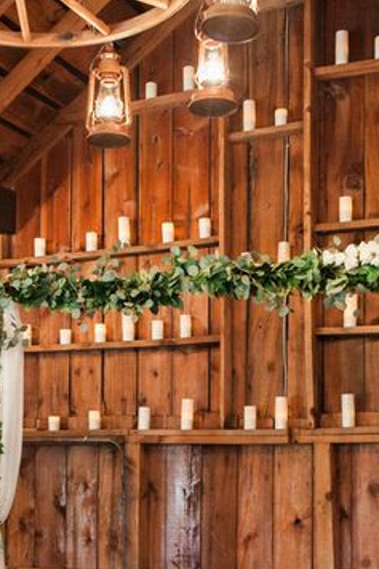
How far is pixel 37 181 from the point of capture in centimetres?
634

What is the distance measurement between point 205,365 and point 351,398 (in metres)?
1.00

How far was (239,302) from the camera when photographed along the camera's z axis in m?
5.50

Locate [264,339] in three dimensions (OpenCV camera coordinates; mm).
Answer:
(448, 335, 5435)

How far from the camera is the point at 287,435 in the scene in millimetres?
5007

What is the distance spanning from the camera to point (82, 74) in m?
6.20

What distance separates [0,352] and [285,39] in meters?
2.66

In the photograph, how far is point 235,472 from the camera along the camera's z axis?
531 cm

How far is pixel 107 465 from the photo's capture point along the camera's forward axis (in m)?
5.63

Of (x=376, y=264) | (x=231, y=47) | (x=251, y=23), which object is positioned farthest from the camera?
(x=231, y=47)

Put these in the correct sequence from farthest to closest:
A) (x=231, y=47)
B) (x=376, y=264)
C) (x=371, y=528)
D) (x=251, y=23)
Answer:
(x=231, y=47) > (x=371, y=528) > (x=376, y=264) > (x=251, y=23)

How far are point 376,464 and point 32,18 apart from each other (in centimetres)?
321

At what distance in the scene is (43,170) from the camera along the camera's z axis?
20.8 feet

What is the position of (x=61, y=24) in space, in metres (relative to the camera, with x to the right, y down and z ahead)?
(-0.76, -1.51, 5.66)

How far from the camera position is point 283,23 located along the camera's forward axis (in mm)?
5822

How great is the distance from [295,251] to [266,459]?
1242 millimetres

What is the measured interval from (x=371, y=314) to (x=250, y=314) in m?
0.73

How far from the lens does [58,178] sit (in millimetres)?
6294

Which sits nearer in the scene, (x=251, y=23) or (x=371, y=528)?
(x=251, y=23)

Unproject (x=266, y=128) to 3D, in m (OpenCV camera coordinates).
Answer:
(0.46, -0.91, 5.63)

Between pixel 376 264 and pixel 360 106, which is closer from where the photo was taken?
pixel 376 264

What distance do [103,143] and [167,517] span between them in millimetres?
2797
